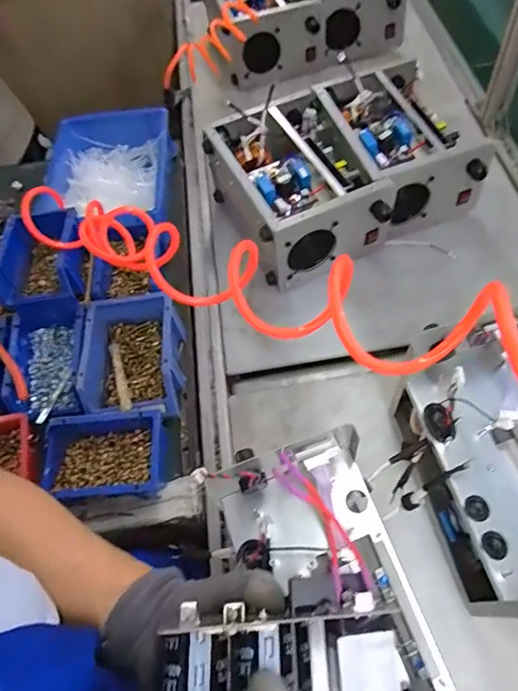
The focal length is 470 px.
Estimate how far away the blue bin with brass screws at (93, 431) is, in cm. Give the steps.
Edges: (44, 459), (164, 459)
True size ≈ 15.4 cm
Apparent size = 164 − 44 = 120 px
Distance = focal length × true size ÷ apparent size = 470 × 15.4 ÷ 120 = 60.3 cm
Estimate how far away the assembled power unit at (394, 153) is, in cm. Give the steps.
Edges: (389, 67), (437, 222)
True size ≈ 29.5 cm
Apparent size = √((437 − 389)² + (222 − 67)²) = 162 px
Distance = focal length × true size ÷ apparent size = 470 × 29.5 ÷ 162 = 85.6 cm
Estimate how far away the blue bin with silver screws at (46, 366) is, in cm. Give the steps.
Edges: (36, 298), (36, 418)
True size ≈ 16.9 cm
Apparent size = 418 − 298 = 120 px
Distance = focal length × true size ÷ apparent size = 470 × 16.9 ÷ 120 = 66.2 cm
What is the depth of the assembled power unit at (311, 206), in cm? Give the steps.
Edges: (256, 107), (350, 255)
True size ≈ 30.0 cm
Apparent size = √((350 − 256)² + (255 − 107)²) = 175 px
Distance = focal length × true size ÷ apparent size = 470 × 30.0 ÷ 175 = 80.6 cm
